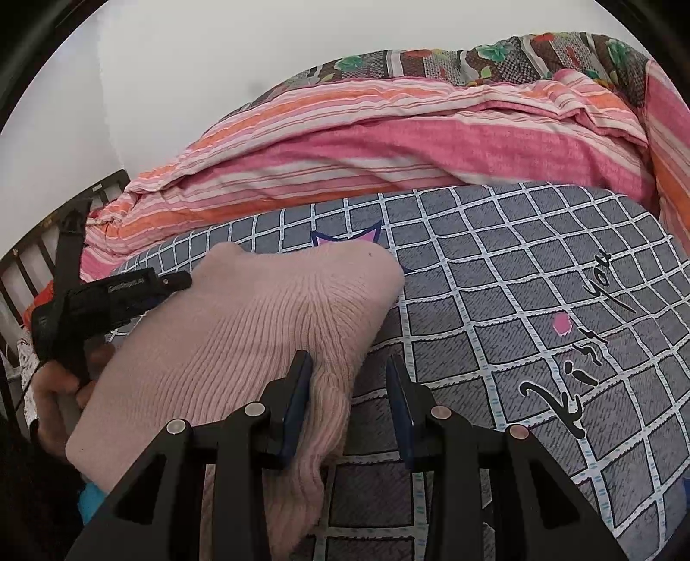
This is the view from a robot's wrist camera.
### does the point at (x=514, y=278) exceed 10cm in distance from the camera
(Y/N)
Y.

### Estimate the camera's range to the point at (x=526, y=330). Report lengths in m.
0.144m.

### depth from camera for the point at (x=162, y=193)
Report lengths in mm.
441mm.

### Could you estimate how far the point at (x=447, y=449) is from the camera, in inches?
2.4in.

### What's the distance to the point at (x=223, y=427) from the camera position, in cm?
6.6cm.

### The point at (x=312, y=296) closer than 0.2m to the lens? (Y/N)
Y.

